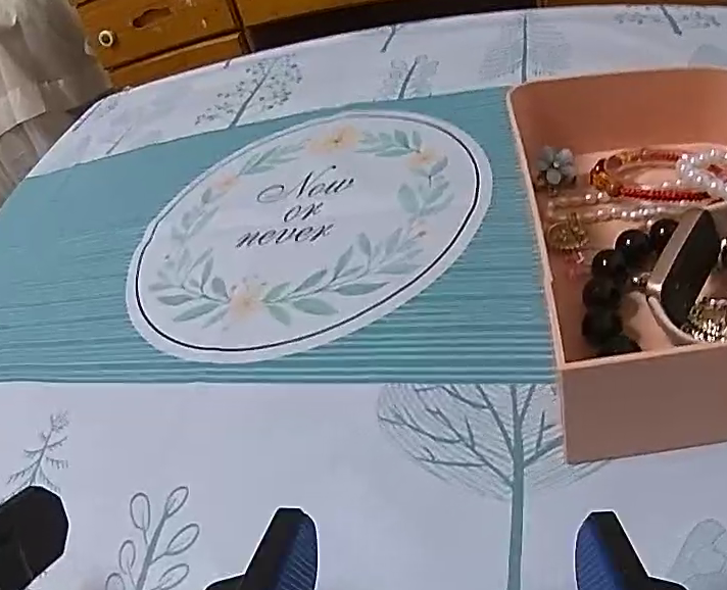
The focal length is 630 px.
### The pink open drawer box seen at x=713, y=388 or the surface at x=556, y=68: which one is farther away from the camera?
The surface at x=556, y=68

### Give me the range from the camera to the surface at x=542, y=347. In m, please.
About 0.260m

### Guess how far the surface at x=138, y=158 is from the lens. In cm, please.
About 53.9cm

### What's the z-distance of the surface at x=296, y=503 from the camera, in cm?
About 24.1cm

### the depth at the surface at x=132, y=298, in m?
About 0.380m

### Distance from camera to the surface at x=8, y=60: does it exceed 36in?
Yep

